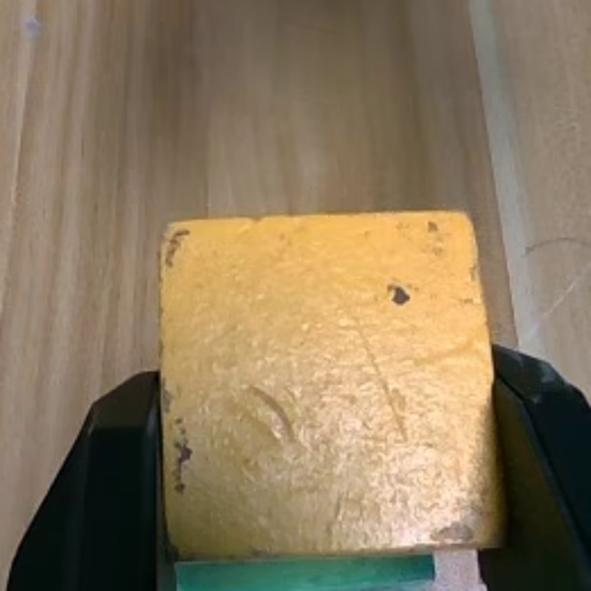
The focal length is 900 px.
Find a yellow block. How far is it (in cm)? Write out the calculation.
Position in the image: (324, 338)
Edge pixels: (322, 215), (334, 553)
Span in pixels = sqrt((334 - 322)^2 + (553 - 215)^2) = 338 px
True span: about 3.9 cm
Distance from the camera = focal length * true span / span in pixels = 900 * 3.9 / 338 = 10.4 cm
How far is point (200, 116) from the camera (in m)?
0.27
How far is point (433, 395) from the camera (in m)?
0.10
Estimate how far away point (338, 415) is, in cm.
9.9
